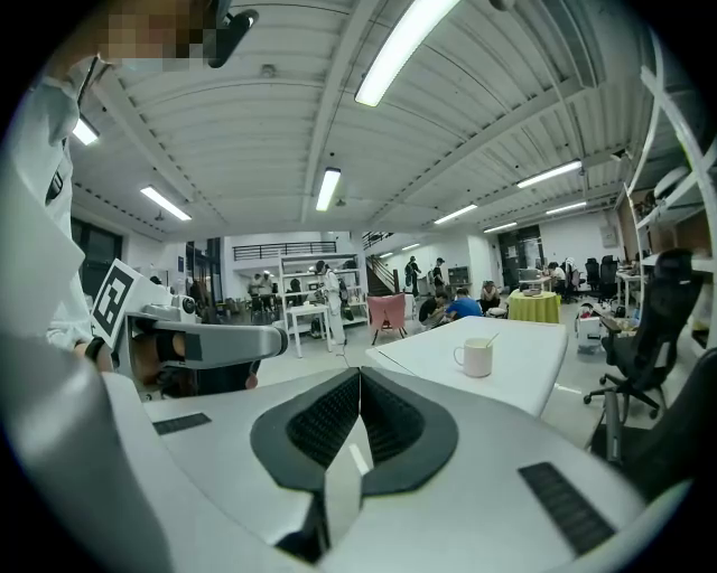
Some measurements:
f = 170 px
### Find which of the cup and the spot at pixel (214, 200) lies farther from the camera.
The spot at pixel (214, 200).

